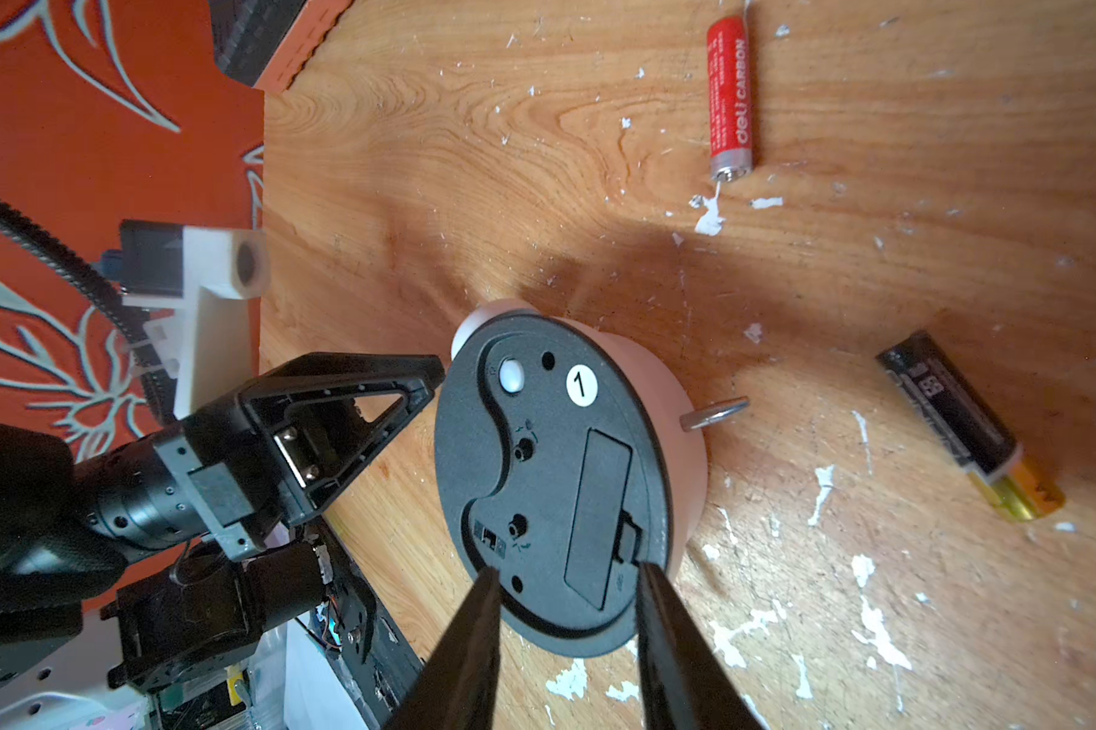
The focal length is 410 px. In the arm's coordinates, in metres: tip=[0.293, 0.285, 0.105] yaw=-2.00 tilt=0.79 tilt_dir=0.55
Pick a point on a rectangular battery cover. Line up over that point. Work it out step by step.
Rectangular battery cover: at (598, 512)
Spot straight below the gripper: (653, 530)
Gap right in the picture ≈ -0.021 m
Gap up in the picture ≈ -0.001 m
Picture right, in the arm's axes = (cos(yaw), sin(yaw)) = (cos(-2.00), sin(-2.00)) = (-0.416, -0.909)
Picture up, in the arm's axes = (-sin(yaw), cos(yaw)) = (0.909, -0.416)
Move = gap right × picture right + gap up × picture up = -0.021 × (-0.416, -0.909) + (-0.001) × (0.909, -0.416) = (0.008, 0.020) m
New position = tip + move = (0.293, 0.285) + (0.008, 0.020) = (0.301, 0.305) m
Length of the move = √(0.008² + 0.020²) = 0.022 m
Already lined up (within 0.02 m)? 0.022 ≥ 0.02, so no
